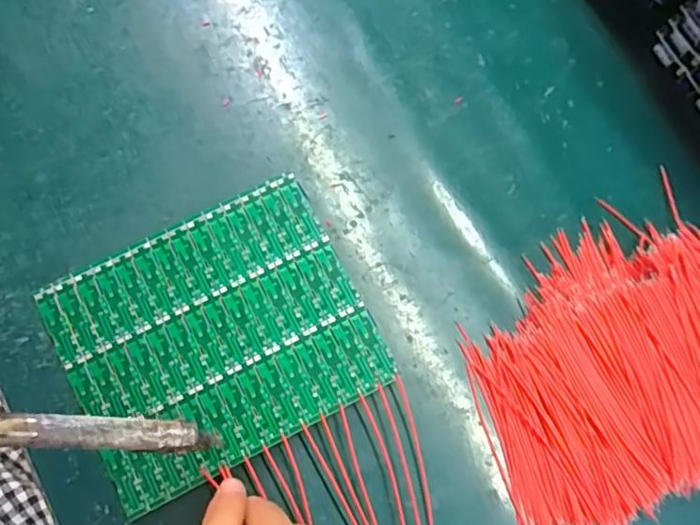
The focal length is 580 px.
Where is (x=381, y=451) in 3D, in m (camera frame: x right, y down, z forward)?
(0.016, 0.097, 0.294)

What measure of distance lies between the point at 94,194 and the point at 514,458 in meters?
0.268

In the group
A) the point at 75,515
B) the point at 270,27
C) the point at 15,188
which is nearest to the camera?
the point at 75,515

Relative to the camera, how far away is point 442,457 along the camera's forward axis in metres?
0.296

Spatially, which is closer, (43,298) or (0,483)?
(43,298)

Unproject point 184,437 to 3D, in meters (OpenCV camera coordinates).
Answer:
(-0.071, 0.075, 0.240)

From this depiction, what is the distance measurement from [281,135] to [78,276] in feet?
0.448

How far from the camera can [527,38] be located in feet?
1.177

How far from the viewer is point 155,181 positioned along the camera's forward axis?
0.324 m

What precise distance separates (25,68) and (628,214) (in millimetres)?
358

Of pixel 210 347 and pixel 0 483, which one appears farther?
pixel 0 483

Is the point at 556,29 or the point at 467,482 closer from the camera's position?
the point at 467,482

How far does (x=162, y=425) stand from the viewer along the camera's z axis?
23.6cm

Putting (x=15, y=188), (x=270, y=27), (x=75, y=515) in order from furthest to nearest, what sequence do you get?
(x=270, y=27) > (x=15, y=188) > (x=75, y=515)

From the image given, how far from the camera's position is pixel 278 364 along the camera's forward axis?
0.290 metres

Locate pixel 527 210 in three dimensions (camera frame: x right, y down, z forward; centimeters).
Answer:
(10.0, -2.9, 33.4)

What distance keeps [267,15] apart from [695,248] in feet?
0.909

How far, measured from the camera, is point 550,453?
293mm

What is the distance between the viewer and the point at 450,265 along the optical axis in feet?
1.060

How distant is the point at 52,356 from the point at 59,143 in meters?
0.122

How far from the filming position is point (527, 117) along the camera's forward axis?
348mm

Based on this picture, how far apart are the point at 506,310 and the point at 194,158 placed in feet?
0.638

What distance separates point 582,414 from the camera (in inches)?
11.50
